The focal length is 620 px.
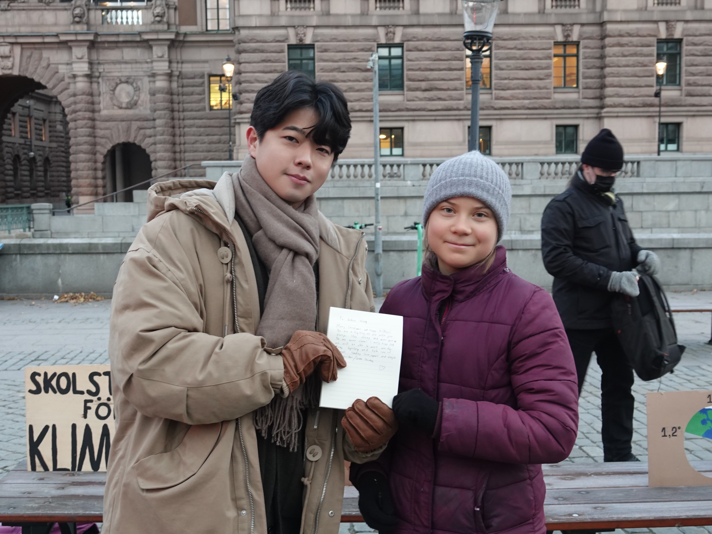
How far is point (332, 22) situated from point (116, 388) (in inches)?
1095

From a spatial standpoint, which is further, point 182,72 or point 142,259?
point 182,72

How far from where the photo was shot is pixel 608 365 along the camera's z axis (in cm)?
454

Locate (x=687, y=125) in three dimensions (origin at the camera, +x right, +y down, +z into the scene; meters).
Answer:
(15.09, -6.45, 28.19)

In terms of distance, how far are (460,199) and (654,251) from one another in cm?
1108

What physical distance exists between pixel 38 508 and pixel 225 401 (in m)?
1.80

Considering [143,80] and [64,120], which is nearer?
[143,80]

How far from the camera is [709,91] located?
1114 inches

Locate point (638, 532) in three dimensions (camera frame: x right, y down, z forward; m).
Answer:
(1.73, 1.62, 3.78)

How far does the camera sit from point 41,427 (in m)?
3.47

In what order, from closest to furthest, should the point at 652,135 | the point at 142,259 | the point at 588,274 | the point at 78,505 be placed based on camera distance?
the point at 142,259 → the point at 78,505 → the point at 588,274 → the point at 652,135

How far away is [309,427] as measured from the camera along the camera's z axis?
6.89 ft

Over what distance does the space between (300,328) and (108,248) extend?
11238mm

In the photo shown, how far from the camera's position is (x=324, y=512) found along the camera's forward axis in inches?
81.5

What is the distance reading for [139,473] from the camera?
186 cm

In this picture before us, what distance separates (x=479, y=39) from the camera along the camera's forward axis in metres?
8.23

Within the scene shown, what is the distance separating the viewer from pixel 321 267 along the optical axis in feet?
7.21

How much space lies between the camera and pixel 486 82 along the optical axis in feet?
93.3

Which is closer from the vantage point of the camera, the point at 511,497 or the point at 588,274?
the point at 511,497

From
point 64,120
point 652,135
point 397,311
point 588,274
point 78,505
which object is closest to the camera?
point 397,311

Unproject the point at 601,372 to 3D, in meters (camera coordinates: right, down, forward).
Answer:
(2.32, 1.00, 5.85)

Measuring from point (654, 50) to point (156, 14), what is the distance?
2305 centimetres

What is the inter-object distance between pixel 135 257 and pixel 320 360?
639 millimetres
